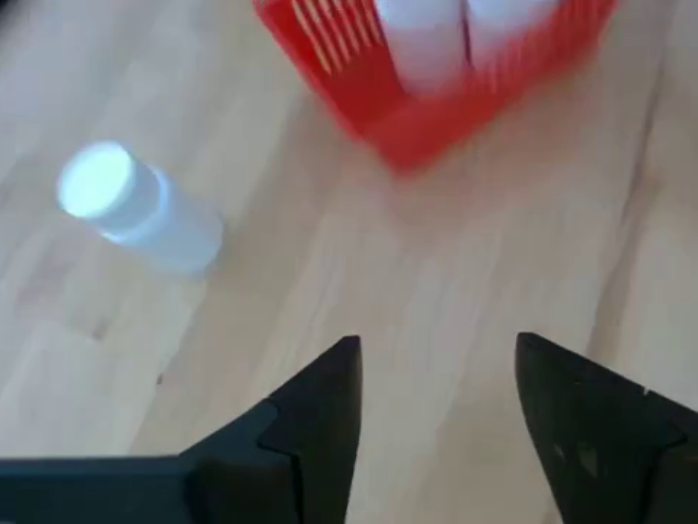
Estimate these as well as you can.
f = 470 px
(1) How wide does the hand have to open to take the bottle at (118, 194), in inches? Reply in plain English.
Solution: Somewhere near 1.5 in.
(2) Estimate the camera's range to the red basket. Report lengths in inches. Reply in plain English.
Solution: The depth is 10.0 in.
